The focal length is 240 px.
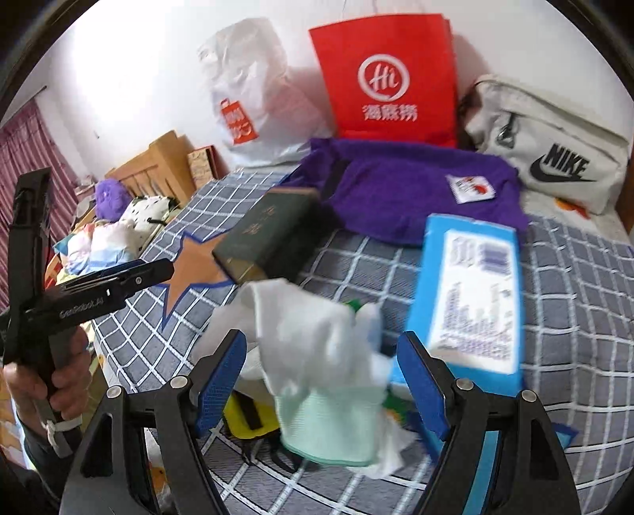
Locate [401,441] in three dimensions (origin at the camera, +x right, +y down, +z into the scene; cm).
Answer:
(5.4, 11.9, 13.1)

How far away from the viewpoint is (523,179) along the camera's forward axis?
27.5 cm

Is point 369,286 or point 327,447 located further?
point 369,286

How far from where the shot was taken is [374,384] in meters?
0.141

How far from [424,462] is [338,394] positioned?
93mm

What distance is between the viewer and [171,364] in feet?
0.750

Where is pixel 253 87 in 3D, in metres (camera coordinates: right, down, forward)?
(-0.120, -0.316, 0.323)

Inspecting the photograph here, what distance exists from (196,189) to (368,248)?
0.901m

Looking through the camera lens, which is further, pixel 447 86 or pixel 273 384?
pixel 447 86

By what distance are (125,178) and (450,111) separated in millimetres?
1765

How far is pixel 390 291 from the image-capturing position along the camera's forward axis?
232 millimetres

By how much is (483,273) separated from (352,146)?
35.0 cm

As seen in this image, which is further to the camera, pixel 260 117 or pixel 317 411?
pixel 260 117

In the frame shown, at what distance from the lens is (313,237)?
279 millimetres

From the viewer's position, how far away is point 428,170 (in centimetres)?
34.4

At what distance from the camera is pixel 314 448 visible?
12.7 centimetres

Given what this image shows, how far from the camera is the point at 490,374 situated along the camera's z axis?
0.366ft

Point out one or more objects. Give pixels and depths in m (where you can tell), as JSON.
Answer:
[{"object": "checked blanket", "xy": [575, 317]}, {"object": "pale green cloth", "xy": [333, 420], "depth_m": 0.129}]
